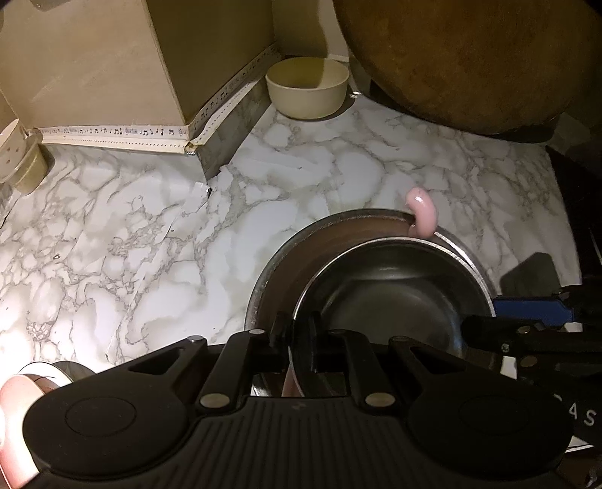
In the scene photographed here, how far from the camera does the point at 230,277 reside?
0.250 metres

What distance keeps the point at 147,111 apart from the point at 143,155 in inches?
2.39

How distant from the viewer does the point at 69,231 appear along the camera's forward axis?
0.286m

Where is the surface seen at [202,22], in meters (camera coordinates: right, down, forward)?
(-0.094, -0.221, 0.197)

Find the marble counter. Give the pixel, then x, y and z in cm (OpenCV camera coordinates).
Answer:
[113,245], at (-21.1, -0.5, 27.2)

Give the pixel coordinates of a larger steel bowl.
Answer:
[339, 233]

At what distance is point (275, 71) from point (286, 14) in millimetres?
98

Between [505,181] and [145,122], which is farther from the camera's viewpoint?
[505,181]

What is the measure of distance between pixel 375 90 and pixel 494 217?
0.833 feet

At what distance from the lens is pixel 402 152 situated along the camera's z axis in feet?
1.058

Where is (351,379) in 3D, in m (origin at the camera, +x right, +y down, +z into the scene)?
(0.014, 0.036, 0.072)

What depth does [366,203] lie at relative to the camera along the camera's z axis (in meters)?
0.286

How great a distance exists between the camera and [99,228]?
285mm

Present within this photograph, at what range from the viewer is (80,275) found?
25.6 centimetres

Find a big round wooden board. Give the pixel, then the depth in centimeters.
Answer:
(470,56), 23.7 centimeters

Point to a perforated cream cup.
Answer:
[19,158]

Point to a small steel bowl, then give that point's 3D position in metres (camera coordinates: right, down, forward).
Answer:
(395,286), at (0.062, 0.024, 0.174)

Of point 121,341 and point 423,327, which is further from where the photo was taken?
point 121,341

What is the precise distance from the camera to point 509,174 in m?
0.310

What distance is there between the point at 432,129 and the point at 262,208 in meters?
0.271

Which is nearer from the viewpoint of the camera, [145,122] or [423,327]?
[423,327]

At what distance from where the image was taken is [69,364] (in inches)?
8.11

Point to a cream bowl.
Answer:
(307, 88)
